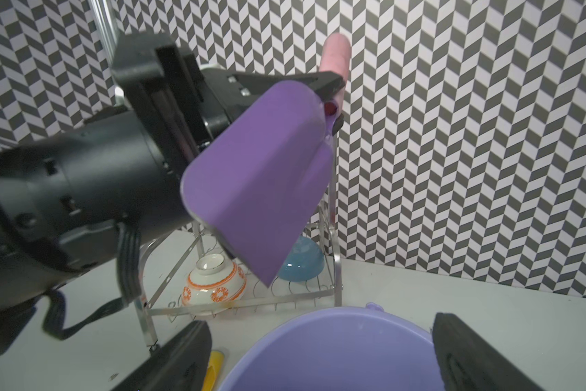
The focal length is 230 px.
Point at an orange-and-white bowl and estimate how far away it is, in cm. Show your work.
Pixel: (214, 285)
Endpoints: (210, 253), (214, 302)
Apparent size = √((214 - 210)² + (302 - 253)²) = 49 px
Physical size ≈ 8.2 cm
Distance = focal length × physical size / apparent size = 230 × 8.2 / 49 = 38.5 cm
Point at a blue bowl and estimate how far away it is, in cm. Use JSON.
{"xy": [302, 261], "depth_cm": 45.7}
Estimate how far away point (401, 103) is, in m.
0.459
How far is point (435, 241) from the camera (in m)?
0.525
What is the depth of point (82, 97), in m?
0.573
